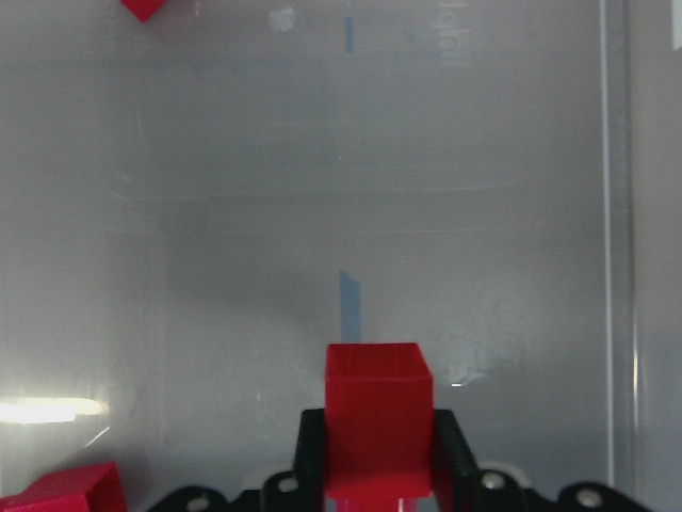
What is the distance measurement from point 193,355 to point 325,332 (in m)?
0.07

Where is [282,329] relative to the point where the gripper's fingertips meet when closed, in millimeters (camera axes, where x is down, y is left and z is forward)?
(-22, 43, 83)

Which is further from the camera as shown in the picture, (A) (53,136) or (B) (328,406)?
(A) (53,136)

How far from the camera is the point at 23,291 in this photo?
0.789 feet

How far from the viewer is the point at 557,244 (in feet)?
0.80

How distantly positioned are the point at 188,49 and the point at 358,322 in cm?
15.6

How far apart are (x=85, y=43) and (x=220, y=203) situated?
99mm

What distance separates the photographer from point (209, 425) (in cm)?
24.4

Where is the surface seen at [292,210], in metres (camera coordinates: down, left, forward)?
(-0.022, 0.026, 0.241)

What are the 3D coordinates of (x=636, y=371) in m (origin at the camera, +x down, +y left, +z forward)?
(0.058, -0.146, 0.246)

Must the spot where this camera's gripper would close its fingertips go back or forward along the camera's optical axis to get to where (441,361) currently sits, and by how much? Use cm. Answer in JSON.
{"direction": "forward", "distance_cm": 8.4}

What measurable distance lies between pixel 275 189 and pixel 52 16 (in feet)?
0.44

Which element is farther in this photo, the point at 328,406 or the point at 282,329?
the point at 282,329

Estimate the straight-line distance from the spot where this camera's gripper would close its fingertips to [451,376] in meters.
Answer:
0.09

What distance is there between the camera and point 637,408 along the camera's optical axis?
247mm

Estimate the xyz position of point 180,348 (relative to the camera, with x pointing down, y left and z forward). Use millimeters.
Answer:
(46, 81, 243)

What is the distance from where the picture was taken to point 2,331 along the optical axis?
241 mm

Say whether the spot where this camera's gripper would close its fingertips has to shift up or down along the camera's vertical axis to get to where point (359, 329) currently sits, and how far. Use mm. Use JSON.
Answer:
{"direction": "up", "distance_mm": 22}

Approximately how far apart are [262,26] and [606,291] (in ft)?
0.70

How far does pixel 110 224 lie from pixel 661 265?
27.0cm

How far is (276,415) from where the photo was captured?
0.803 ft

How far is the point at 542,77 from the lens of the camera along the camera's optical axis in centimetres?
23.9

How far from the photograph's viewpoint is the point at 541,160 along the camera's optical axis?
0.791ft

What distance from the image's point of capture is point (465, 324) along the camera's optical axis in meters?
0.24
